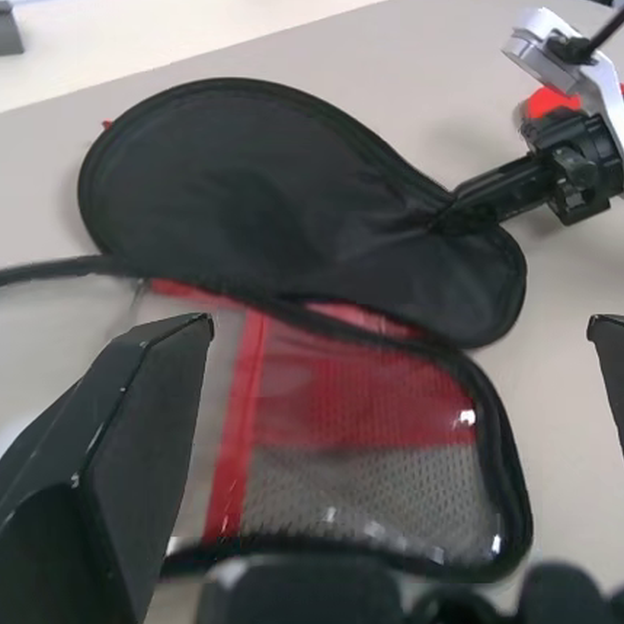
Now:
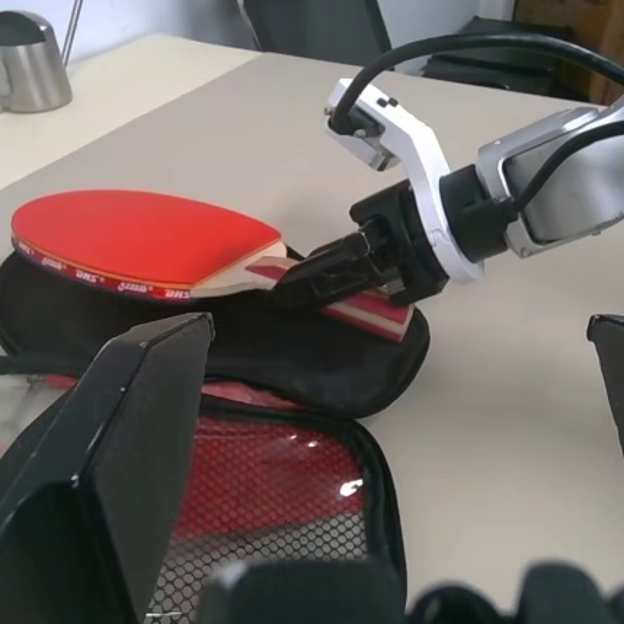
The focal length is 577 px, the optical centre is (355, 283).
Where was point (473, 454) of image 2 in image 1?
hidden
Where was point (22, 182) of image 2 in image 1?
[269, 38]
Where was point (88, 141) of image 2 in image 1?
[324, 16]
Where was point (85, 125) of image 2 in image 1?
[323, 3]
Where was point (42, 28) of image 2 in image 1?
out of view
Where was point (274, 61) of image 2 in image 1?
out of view
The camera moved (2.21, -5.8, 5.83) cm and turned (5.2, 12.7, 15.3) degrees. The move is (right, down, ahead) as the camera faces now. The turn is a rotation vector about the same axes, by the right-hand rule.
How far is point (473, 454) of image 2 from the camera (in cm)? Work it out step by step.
In image 1: hidden, so can't triangulate
Depth by eye ~ 27.7 cm
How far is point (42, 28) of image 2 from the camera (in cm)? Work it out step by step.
In image 1: out of view, so can't triangulate
Depth by eye ~ 57.4 cm
